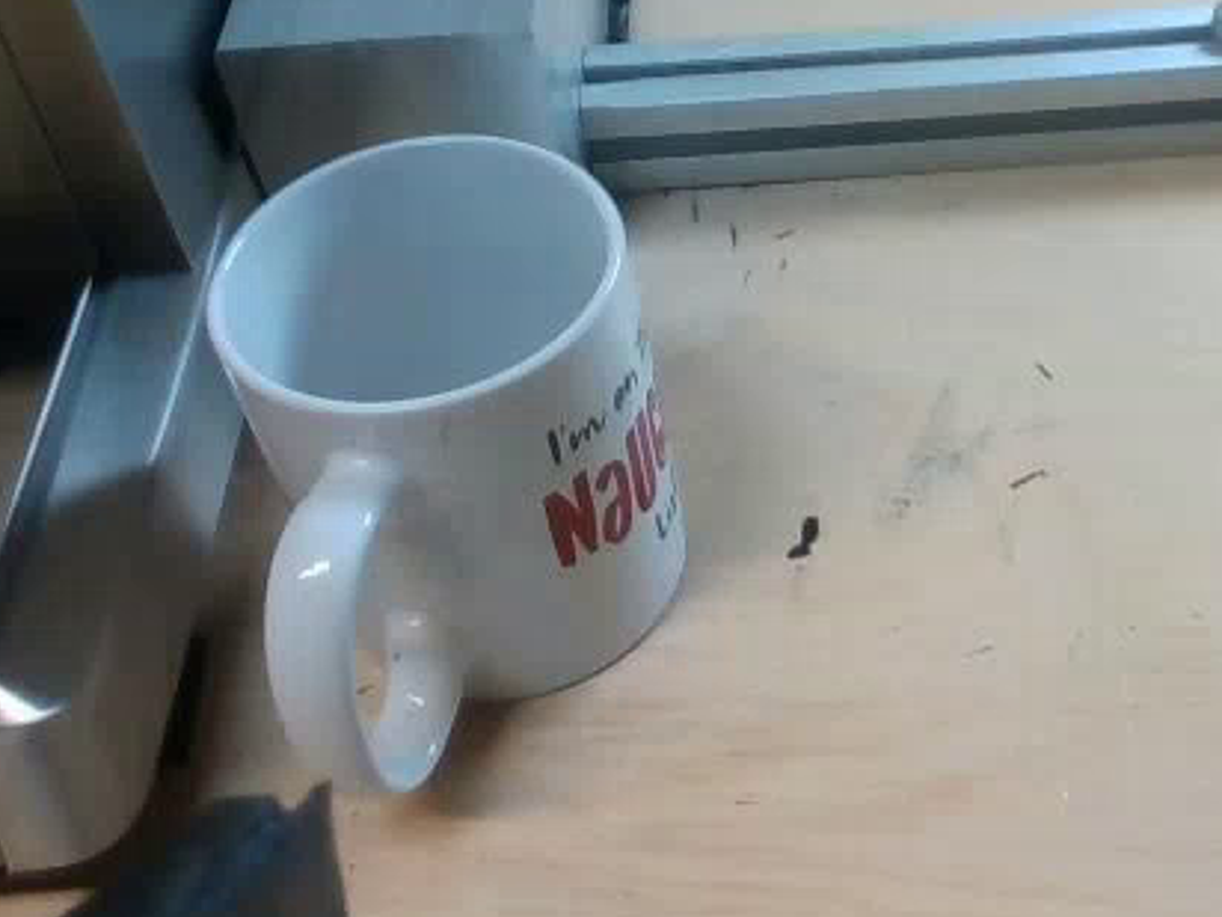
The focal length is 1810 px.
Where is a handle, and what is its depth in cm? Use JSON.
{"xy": [318, 571], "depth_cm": 32.5}
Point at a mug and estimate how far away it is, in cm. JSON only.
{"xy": [431, 345], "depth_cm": 41.4}
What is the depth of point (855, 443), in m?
0.45
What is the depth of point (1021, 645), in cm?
40.3
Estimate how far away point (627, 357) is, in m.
0.36
